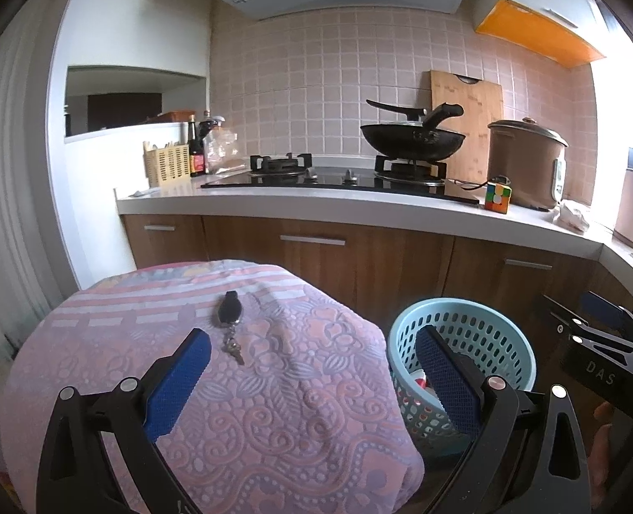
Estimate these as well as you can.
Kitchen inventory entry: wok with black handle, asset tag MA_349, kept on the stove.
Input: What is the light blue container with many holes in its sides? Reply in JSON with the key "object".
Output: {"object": "plastic basket"}
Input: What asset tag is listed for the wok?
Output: MA_349
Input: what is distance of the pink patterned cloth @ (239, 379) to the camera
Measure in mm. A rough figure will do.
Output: approx. 250 millimeters
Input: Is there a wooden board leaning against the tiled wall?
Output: Yes, a wooden board is leaning against the tiles behind the stove.
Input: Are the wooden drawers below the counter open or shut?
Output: The wooden drawers below the counter are shut.
